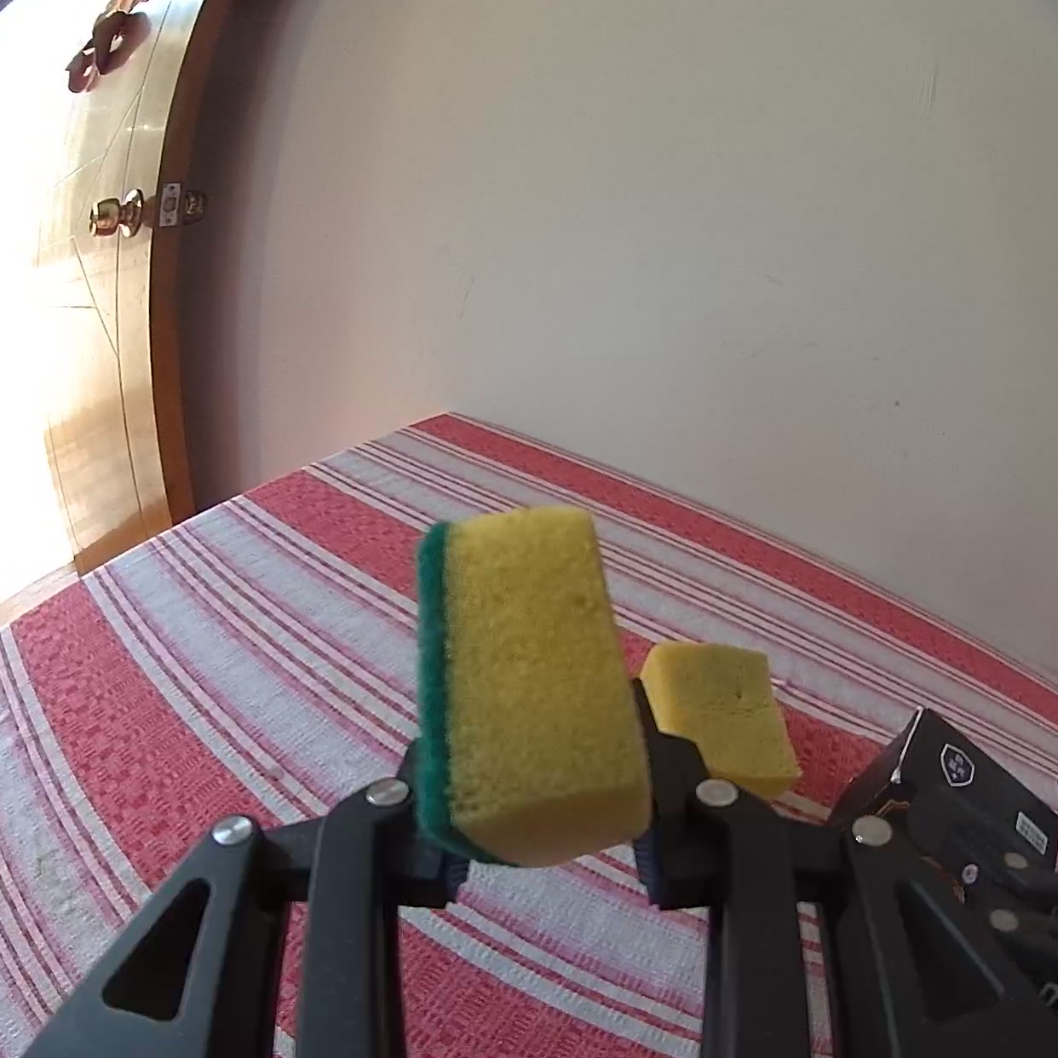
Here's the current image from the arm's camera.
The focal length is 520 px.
From this photo, how wide is the yellow sponge @ (x=531, y=770), in inches? A rough figure will do. Number only. Answer: 1
